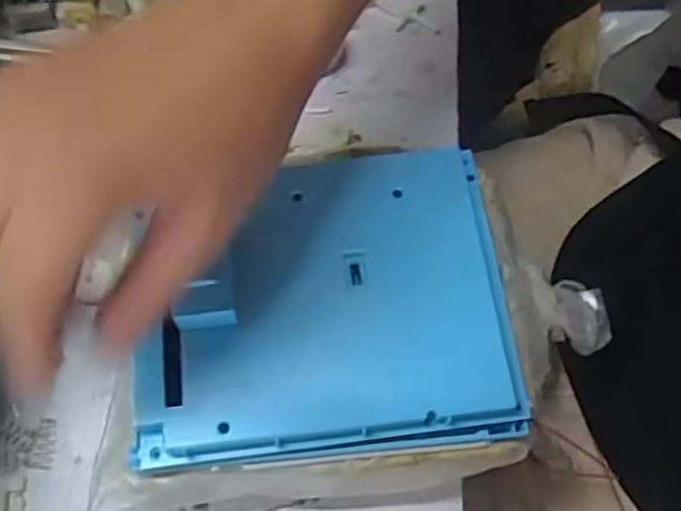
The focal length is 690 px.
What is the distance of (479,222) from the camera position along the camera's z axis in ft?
1.04

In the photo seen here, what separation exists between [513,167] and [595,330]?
18.2 centimetres

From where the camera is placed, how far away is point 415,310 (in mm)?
295

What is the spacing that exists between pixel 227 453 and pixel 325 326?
0.06 metres

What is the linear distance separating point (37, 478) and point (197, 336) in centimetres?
11.2

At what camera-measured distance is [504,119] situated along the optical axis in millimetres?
841

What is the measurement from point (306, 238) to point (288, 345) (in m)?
0.05

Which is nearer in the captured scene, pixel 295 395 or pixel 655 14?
pixel 295 395

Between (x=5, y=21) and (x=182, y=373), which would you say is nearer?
(x=182, y=373)

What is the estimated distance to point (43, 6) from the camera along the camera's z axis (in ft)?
1.33

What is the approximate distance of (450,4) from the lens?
426 millimetres

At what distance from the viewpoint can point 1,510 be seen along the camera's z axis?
0.30 metres

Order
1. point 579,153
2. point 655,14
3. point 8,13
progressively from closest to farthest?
point 8,13
point 579,153
point 655,14

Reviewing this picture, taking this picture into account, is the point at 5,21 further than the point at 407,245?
Yes

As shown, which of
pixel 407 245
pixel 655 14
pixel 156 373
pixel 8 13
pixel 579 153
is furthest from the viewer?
pixel 655 14

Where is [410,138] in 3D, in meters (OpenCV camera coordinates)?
(0.039, -0.066, 0.388)

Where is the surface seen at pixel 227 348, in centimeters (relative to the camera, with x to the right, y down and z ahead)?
(-4.6, 3.8, 28.1)

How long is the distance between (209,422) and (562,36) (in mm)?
630

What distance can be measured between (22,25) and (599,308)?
358 millimetres

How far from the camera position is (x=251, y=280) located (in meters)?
0.29

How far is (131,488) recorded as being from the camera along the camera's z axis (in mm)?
285

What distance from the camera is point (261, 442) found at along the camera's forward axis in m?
0.27

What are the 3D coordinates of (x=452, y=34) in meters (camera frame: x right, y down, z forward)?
(0.068, -0.135, 0.422)
